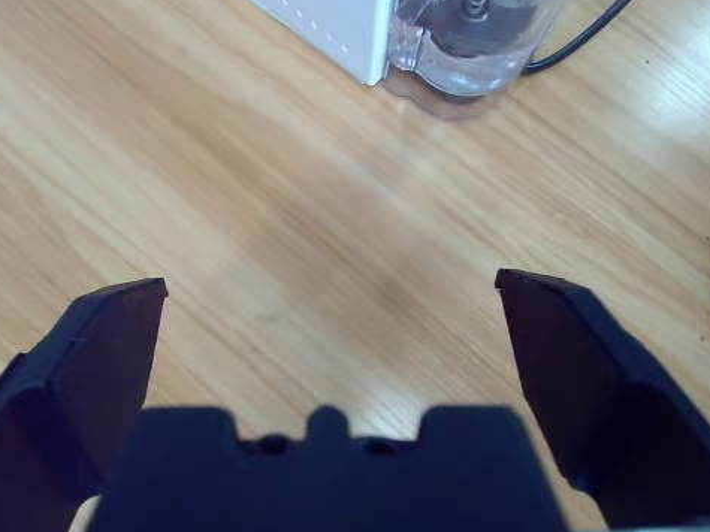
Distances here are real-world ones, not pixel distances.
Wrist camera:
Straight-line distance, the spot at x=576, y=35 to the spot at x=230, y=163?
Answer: Around 9.3 inches, point to point.
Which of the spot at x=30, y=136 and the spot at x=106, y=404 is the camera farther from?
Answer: My answer is the spot at x=30, y=136.
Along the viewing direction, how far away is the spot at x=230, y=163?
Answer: About 11.1 inches.
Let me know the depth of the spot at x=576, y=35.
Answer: 12.1 inches or so.
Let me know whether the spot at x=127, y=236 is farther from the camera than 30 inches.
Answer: No.
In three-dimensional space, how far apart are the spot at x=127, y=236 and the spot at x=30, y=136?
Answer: approx 3.8 inches
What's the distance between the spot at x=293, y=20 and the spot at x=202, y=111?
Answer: About 3.1 inches, straight-line.
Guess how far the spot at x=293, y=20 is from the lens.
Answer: 11.3 inches from the camera.
